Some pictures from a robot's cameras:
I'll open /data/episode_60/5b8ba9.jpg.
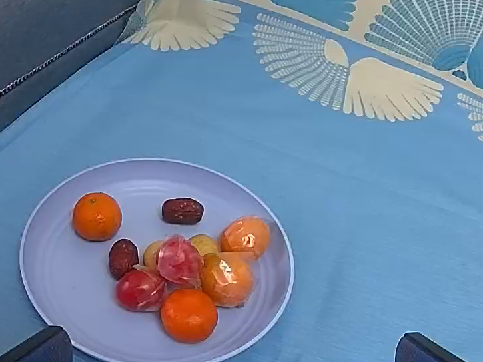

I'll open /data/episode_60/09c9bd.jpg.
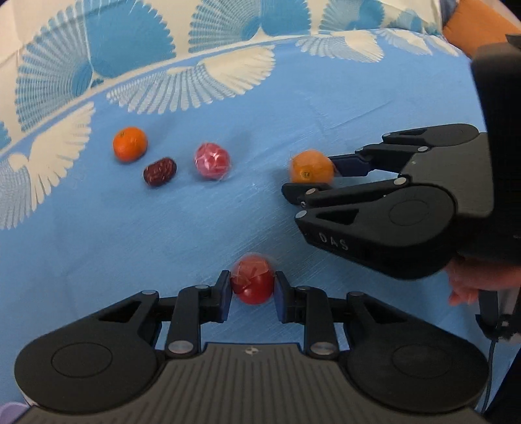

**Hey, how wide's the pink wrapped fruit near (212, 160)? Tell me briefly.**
Something like 3.1 centimetres.

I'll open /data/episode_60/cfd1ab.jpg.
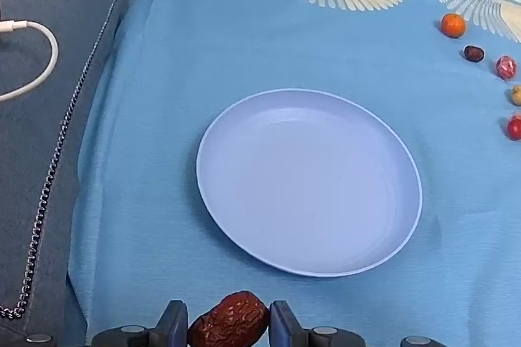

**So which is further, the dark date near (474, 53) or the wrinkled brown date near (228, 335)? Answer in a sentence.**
My answer is the dark date.

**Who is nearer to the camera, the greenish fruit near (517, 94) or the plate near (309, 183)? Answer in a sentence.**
The plate is closer.

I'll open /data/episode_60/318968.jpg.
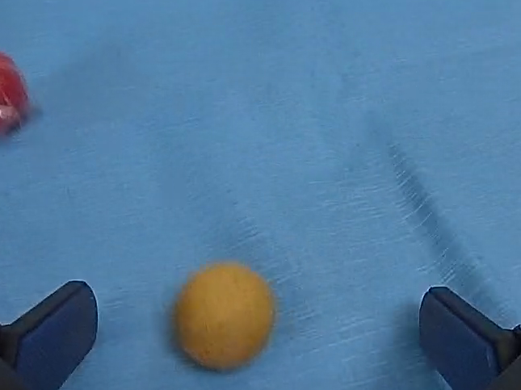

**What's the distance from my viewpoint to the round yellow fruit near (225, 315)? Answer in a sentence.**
It's about 13.8 centimetres away.

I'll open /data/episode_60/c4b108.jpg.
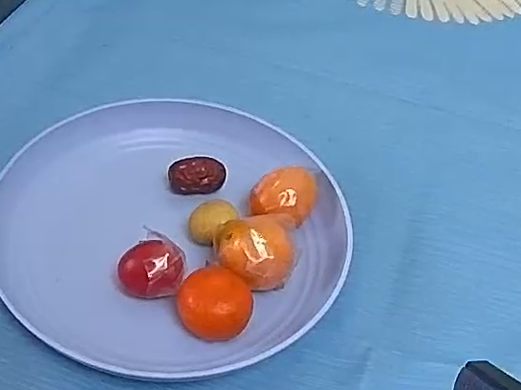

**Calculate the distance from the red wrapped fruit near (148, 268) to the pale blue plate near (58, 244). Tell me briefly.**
approx 6.4 centimetres

